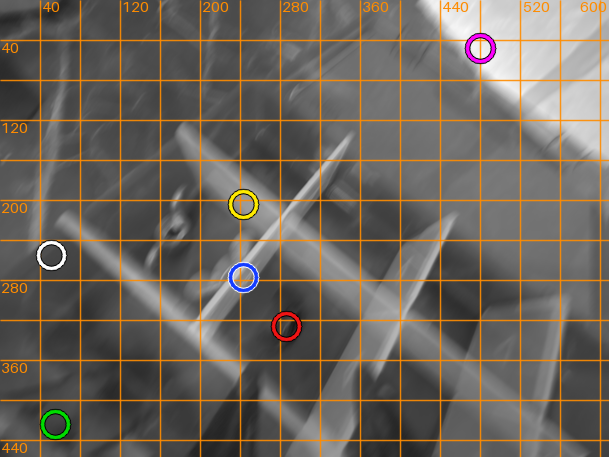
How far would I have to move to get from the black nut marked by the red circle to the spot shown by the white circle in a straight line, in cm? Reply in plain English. The distance separating the black nut marked by the red circle and the spot shown by the white circle is roughly 12cm.
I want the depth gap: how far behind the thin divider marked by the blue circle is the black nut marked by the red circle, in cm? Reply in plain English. In this image, the black nut marked by the red circle is behind the thin divider marked by the blue circle by roughly 3cm.
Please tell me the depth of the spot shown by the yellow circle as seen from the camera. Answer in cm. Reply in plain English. As far as I can tell, the spot shown by the yellow circle is 16cm from the camera.
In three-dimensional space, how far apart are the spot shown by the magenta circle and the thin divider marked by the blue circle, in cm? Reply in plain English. Measured in 3D, the distance from the spot shown by the magenta circle to the thin divider marked by the blue circle is 39cm.
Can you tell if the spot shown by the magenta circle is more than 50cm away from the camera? No
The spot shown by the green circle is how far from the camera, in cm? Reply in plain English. The distance between the lens and the spot shown by the green circle is 10cm.
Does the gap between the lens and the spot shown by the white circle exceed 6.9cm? Yes
